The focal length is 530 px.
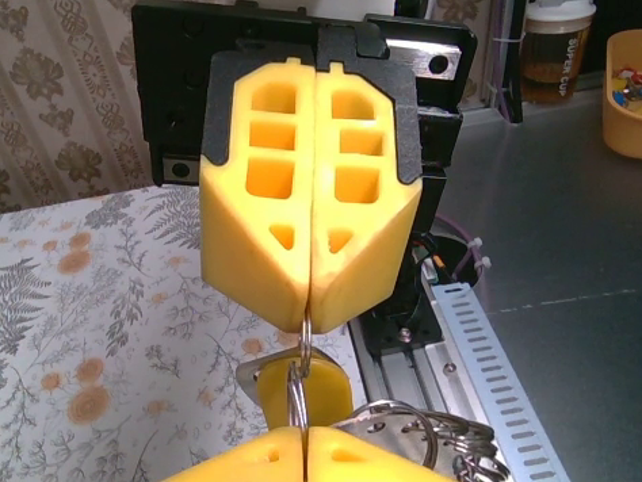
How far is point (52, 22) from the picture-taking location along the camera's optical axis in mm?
638

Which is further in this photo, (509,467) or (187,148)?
(509,467)

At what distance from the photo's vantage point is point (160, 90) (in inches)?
6.18

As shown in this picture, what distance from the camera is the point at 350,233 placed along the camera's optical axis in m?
0.110

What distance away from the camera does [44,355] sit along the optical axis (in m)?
0.527

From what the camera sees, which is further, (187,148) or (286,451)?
(187,148)

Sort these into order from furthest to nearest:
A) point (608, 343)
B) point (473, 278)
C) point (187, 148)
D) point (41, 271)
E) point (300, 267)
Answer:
point (41, 271), point (473, 278), point (608, 343), point (187, 148), point (300, 267)

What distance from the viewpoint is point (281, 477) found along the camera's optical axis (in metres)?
0.071

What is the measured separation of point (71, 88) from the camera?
69.4 cm

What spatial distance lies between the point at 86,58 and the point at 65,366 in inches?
15.68

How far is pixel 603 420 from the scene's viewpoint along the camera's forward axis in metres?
0.428

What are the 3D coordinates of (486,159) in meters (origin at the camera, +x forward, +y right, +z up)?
(0.708, 0.217, 0.107)

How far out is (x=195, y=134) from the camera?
0.553 feet

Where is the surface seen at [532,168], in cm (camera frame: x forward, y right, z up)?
(68.3, 26.7, 9.1)

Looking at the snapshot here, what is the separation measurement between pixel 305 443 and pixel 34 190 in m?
0.834

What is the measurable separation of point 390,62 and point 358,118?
19 mm

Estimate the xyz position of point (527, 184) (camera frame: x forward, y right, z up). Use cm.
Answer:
(66.1, 25.2, 6.8)

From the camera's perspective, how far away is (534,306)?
20.48 inches

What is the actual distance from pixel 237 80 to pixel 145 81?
0.041 meters

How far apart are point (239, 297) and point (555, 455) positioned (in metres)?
0.386

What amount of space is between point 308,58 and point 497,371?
0.397 m

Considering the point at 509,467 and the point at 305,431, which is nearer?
the point at 305,431

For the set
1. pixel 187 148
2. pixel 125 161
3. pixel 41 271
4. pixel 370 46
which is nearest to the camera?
pixel 370 46
